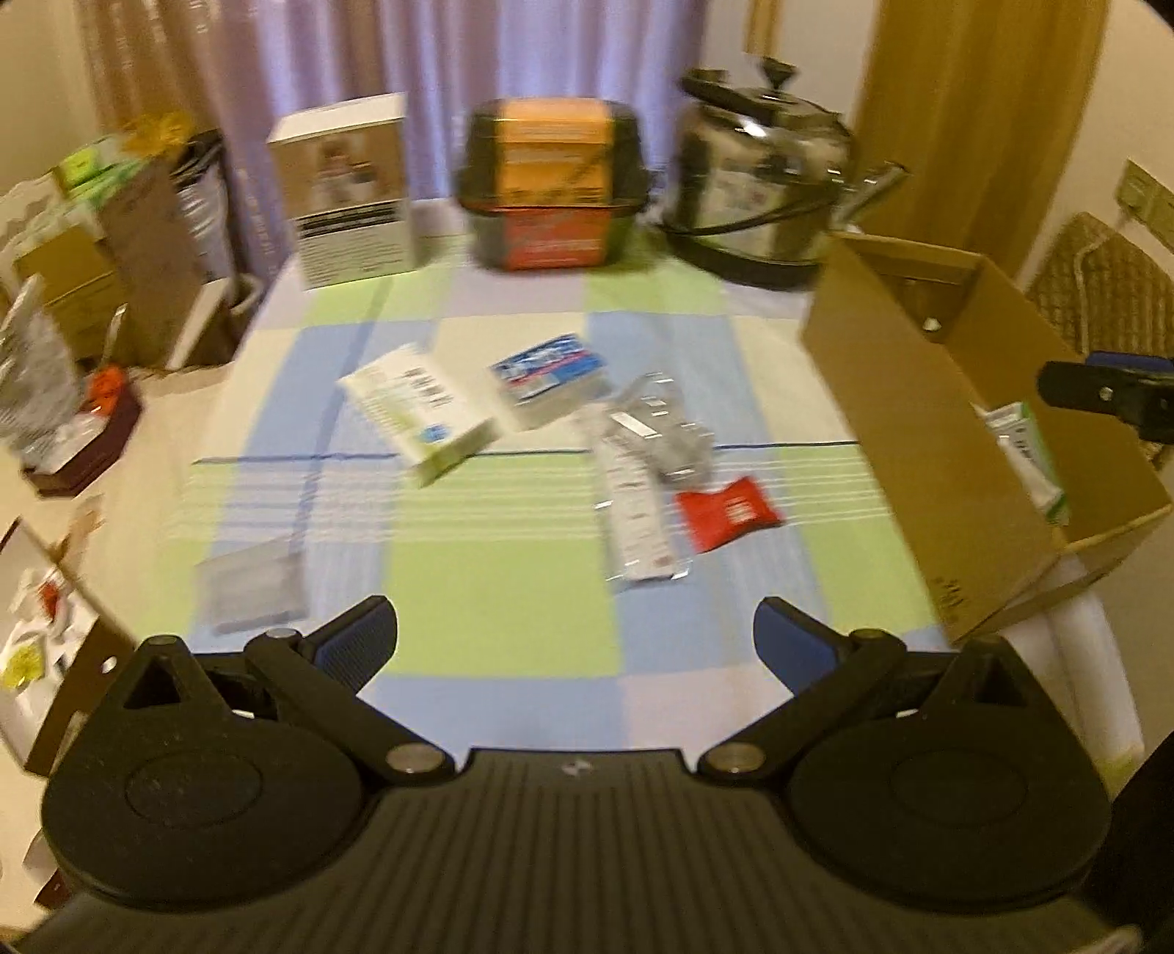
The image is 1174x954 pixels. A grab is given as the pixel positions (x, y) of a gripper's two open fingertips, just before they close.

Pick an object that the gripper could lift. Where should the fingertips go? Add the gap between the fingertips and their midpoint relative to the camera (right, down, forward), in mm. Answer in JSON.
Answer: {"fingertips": [[712, 483], [751, 547]], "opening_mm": 58, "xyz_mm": [109, 32, 376]}

